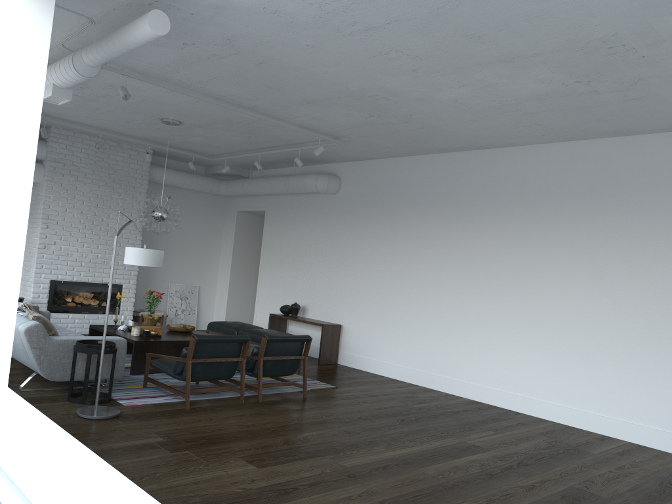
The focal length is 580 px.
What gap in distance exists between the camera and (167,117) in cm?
767

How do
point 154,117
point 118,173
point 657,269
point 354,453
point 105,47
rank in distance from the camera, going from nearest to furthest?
point 105,47 < point 354,453 < point 657,269 < point 154,117 < point 118,173

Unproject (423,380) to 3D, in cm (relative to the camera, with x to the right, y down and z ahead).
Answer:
(119, 175, 792)

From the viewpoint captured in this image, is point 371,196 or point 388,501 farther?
point 371,196

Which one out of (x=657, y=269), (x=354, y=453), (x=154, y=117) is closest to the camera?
(x=354, y=453)

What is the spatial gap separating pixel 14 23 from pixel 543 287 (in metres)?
5.81

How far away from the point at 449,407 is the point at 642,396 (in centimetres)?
202

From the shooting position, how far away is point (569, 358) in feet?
21.4

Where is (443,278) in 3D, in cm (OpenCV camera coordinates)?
(145, 36, 787)

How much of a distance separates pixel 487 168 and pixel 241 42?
393 cm

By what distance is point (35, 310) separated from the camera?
7.38 m

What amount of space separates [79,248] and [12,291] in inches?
257

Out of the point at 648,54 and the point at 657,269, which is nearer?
the point at 648,54

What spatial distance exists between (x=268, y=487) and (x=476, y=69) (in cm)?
361

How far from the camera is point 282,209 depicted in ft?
34.6

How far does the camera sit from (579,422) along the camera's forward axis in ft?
20.9

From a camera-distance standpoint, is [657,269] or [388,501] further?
[657,269]

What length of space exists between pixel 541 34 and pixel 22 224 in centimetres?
357

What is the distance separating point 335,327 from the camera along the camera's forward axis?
902 centimetres

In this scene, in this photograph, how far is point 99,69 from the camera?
4.59 m

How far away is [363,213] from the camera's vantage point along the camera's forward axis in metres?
9.08

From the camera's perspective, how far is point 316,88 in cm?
582

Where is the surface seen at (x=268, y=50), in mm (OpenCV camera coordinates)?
(-574, -1701, 4921)
